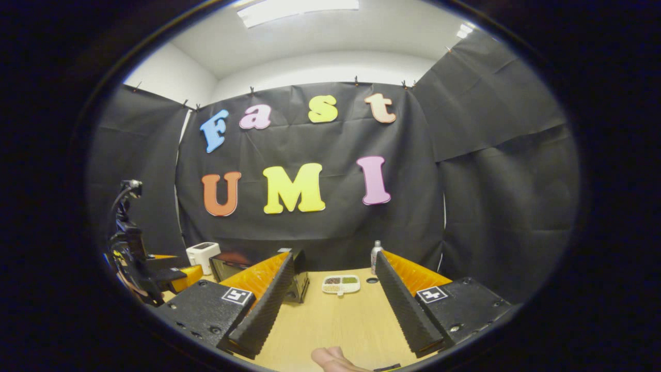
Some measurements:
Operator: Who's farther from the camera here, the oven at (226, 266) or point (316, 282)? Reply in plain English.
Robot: Looking at the oven at (226, 266) and point (316, 282), the one further back is point (316, 282).
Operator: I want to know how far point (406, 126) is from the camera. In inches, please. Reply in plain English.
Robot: Looking through the camera, point (406, 126) is about 37.4 in away.
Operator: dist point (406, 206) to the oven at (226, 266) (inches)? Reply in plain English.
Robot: A string stretched from point (406, 206) to the oven at (226, 266) would measure 37.8 in.
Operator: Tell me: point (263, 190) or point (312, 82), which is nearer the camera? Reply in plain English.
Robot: Checking point (263, 190) against point (312, 82), the one with less depth is point (263, 190).
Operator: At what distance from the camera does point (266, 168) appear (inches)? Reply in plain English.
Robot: Point (266, 168) has a depth from the camera of 36.2 in.
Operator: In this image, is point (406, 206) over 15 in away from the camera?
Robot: Yes
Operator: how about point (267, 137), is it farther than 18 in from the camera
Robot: Yes
